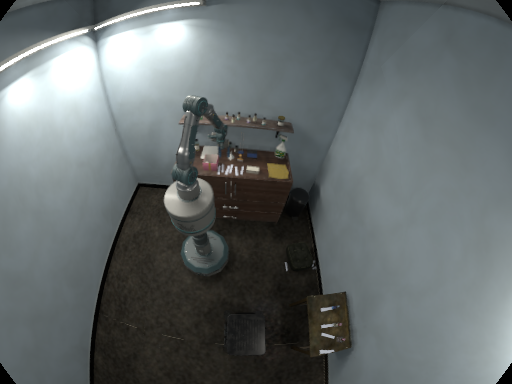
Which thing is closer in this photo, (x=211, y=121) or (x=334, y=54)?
(x=211, y=121)

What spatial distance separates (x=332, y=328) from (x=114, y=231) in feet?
8.493

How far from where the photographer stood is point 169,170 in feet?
7.463

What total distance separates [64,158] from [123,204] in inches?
47.00

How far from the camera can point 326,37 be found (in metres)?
1.083

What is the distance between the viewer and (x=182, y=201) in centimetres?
113.1

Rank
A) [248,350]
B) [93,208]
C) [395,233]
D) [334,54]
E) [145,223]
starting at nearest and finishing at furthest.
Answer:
[395,233] → [248,350] → [334,54] → [93,208] → [145,223]

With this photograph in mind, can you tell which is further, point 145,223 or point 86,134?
point 145,223

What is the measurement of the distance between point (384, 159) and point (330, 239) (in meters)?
1.050

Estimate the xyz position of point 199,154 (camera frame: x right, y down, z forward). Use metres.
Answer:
(-0.600, -0.398, 1.879)

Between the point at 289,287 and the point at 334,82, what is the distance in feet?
7.104

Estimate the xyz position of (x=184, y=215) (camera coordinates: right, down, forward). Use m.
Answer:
(-0.436, 0.143, 1.068)

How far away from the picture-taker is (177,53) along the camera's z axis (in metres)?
1.190

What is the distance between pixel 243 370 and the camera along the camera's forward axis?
47.89 inches

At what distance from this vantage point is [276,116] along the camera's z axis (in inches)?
67.81

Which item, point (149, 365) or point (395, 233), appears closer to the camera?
point (395, 233)

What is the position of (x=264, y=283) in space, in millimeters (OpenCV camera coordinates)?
(94, 1011, 1876)

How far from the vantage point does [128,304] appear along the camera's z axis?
1445 millimetres

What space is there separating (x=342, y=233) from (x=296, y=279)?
0.783 metres

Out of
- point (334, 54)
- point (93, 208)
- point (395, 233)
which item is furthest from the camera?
point (93, 208)

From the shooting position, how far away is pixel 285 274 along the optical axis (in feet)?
6.453

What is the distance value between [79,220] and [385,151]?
2718mm

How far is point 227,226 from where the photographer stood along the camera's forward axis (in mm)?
2292
